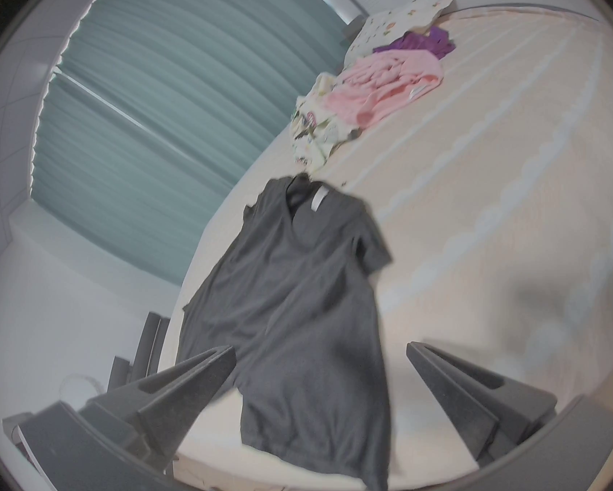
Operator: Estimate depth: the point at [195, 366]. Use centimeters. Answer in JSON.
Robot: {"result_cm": 6.3}
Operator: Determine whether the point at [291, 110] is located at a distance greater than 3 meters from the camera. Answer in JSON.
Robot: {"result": false}
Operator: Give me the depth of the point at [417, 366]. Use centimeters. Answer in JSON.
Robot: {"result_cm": 7.3}
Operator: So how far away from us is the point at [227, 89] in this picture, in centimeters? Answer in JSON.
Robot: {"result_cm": 115.5}
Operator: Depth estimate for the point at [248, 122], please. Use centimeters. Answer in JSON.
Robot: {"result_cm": 135.6}
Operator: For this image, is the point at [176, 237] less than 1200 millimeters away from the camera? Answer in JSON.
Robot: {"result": false}
